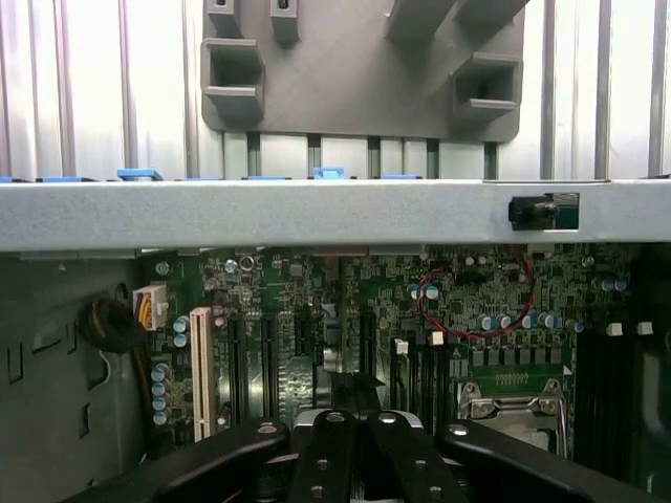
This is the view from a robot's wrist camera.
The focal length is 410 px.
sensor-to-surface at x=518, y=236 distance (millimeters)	111
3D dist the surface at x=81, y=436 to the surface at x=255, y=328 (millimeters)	104
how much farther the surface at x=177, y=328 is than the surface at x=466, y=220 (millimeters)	141
